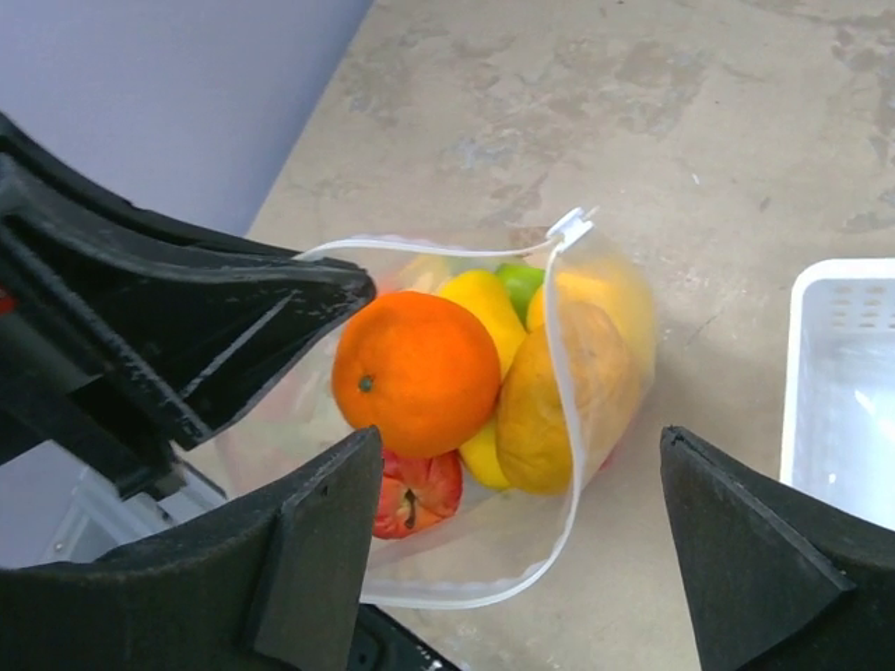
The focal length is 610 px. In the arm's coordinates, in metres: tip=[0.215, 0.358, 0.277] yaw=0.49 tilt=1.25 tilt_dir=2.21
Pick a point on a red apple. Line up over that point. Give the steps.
Red apple: at (421, 496)
Where the gripper would land: (699, 541)
Gap right in the picture ≈ -0.113 m
Gap up in the picture ≈ 0.016 m
Picture right, in the arm's axes = (cos(yaw), sin(yaw)) = (cos(0.49), sin(0.49)) = (0.882, 0.471)
Picture up, in the arm's axes = (-sin(yaw), cos(yaw)) = (-0.471, 0.882)
Move = gap right × picture right + gap up × picture up = -0.113 × (0.882, 0.471) + 0.016 × (-0.471, 0.882) = (-0.107, -0.039) m
New position = tip + move = (0.215, 0.358) + (-0.107, -0.039) = (0.108, 0.319) m
Distance to move = √((-0.107)² + (-0.039)²) = 0.114 m
Lined up before the move (within 0.02 m)? 0.114 ≥ 0.02, so no
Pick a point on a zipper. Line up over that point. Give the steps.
Zipper: at (561, 378)
Where the gripper would land: (699, 541)
Gap right in the picture ≈ -0.019 m
Gap up in the picture ≈ 0.049 m
Picture right, in the arm's axes = (cos(yaw), sin(yaw)) = (cos(0.49), sin(0.49)) = (0.882, 0.471)
Picture up, in the arm's axes = (-sin(yaw), cos(yaw)) = (-0.471, 0.882)
Move = gap right × picture right + gap up × picture up = -0.019 × (0.882, 0.471) + 0.049 × (-0.471, 0.882) = (-0.040, 0.034) m
New position = tip + move = (0.215, 0.358) + (-0.040, 0.034) = (0.175, 0.392) m
Distance to move = √((-0.040)² + 0.034²) = 0.052 m
Lined up before the move (within 0.02 m)? 0.052 ≥ 0.02, so no
